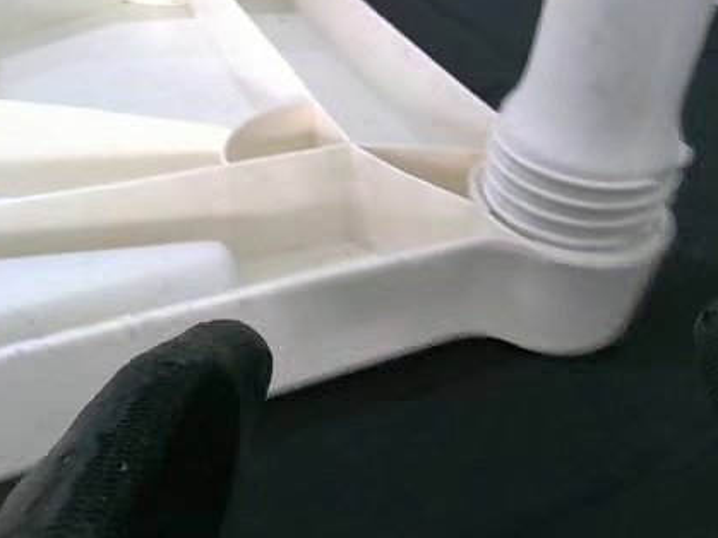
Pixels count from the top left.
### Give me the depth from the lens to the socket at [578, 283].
18.0 centimetres.

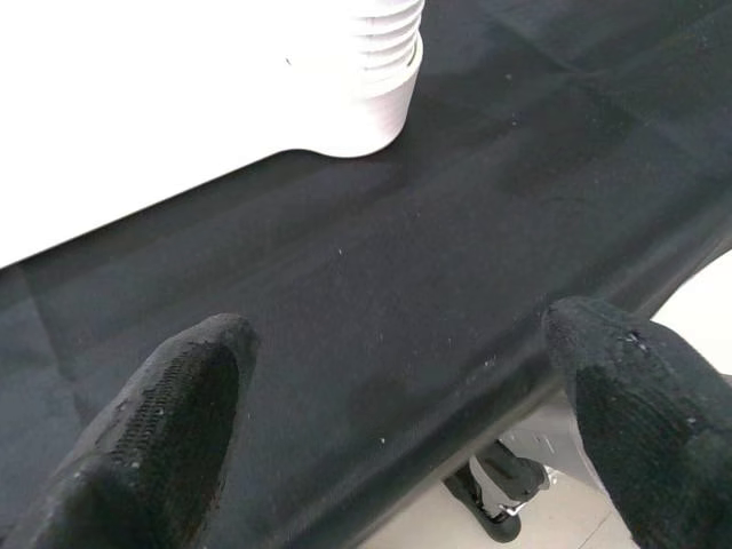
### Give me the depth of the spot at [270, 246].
21.9 centimetres.

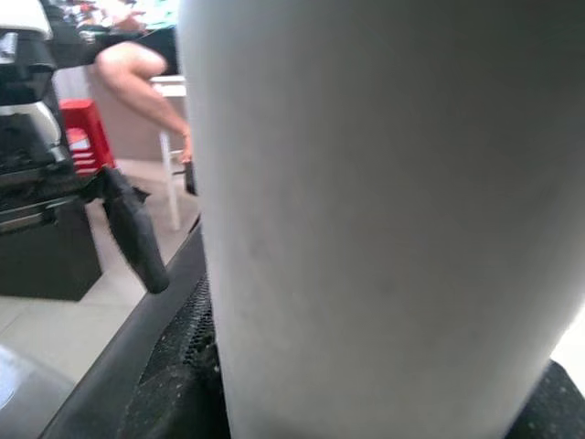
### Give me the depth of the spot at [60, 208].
18.7 centimetres.

